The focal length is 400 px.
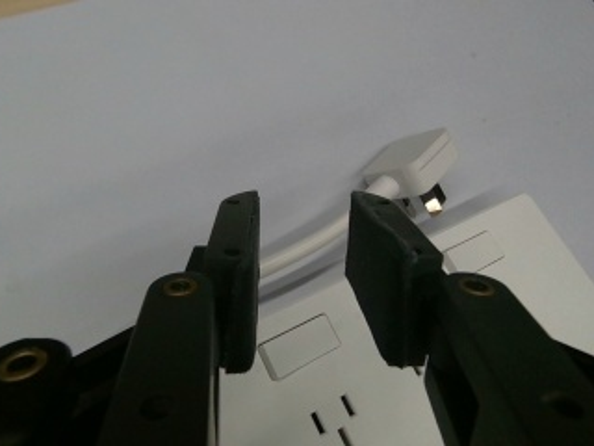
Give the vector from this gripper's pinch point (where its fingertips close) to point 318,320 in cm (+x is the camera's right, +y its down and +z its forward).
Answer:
(0.4, 3.0, 4.1)

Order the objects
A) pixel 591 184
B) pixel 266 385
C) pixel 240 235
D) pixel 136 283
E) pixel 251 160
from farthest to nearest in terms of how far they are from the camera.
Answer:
pixel 591 184
pixel 251 160
pixel 136 283
pixel 266 385
pixel 240 235

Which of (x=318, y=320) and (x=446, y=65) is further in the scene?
(x=446, y=65)

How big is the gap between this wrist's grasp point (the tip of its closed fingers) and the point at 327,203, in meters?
0.092

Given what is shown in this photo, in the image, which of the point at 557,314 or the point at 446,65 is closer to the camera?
the point at 557,314

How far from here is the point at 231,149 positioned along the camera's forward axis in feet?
0.668

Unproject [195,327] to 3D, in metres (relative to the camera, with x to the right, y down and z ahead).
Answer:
(-0.016, 0.016, 0.062)

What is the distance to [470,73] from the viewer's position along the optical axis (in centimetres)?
26.0

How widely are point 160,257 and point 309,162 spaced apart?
0.289 feet

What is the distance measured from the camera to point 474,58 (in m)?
0.266

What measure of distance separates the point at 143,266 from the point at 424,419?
0.128 meters

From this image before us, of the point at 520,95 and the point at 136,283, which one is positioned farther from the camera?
the point at 520,95

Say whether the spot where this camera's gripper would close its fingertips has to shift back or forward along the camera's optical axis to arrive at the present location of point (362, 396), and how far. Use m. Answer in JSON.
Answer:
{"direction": "forward", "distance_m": 0.035}

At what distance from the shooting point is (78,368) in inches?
2.50

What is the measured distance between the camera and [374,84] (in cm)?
23.9

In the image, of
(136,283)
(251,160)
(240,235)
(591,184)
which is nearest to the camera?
(240,235)

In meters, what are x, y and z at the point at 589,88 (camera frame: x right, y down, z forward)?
(0.197, -0.091, 0.280)

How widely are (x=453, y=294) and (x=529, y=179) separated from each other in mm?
199

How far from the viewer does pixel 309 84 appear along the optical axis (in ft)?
0.751

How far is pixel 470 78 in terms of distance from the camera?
10.17 inches

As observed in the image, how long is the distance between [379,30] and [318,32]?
4.1 centimetres

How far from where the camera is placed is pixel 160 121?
0.658 ft

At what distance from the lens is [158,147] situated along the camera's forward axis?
0.195 m

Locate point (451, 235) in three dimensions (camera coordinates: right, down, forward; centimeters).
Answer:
(6.8, 0.5, 18.2)

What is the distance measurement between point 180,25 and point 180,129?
0.070 meters

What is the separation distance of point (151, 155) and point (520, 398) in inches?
7.12

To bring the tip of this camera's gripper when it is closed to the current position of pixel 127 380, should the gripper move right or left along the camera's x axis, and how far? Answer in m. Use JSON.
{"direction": "left", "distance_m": 0.027}
